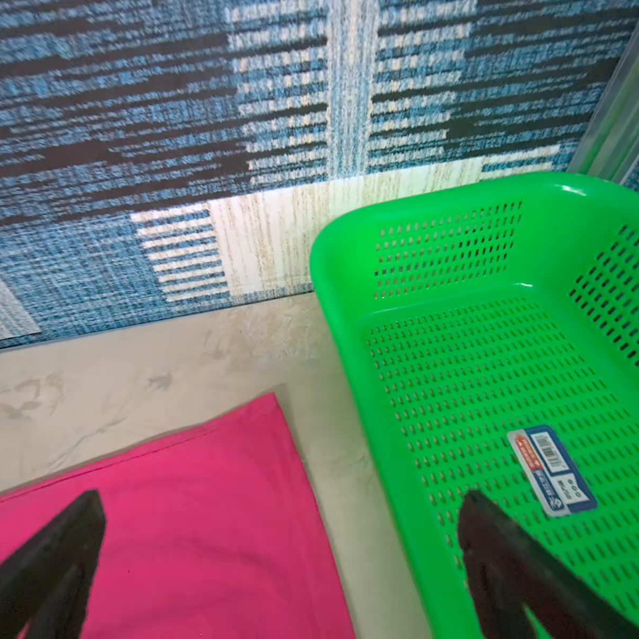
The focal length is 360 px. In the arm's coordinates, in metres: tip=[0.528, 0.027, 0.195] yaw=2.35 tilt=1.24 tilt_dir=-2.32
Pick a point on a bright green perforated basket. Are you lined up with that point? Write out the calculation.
Bright green perforated basket: at (329, 265)
Going straight down, the gripper lands at: (309, 613)
Offset right in the picture ≈ 0.031 m
Offset up in the picture ≈ 0.185 m
Picture right, in the arm's axes = (cos(yaw), sin(yaw)) = (cos(2.35), sin(2.35)) = (-0.703, 0.711)
Picture up, in the arm's axes = (-sin(yaw), cos(yaw)) = (-0.711, -0.703)
Move = offset right · picture right + offset up · picture up = 0.031 · (-0.703, 0.711) + 0.185 · (-0.711, -0.703) = (-0.153, -0.108) m
Target = tip + move = (0.528, 0.027) + (-0.153, -0.108) = (0.375, -0.081) m
Distance to move = √((-0.153)² + (-0.108)²) = 0.187 m
Lined up (within 0.02 m)? 0.187 ≥ 0.02, so no
